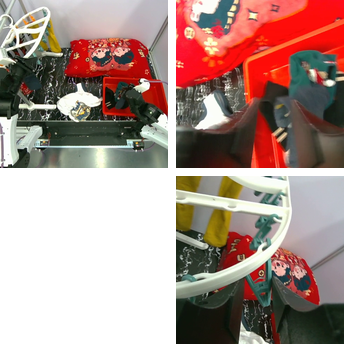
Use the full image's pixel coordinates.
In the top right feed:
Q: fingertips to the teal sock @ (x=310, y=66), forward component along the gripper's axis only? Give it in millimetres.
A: Approx. 135 millimetres.
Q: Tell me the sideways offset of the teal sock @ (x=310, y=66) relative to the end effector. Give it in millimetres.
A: From here, 74 millimetres to the right.
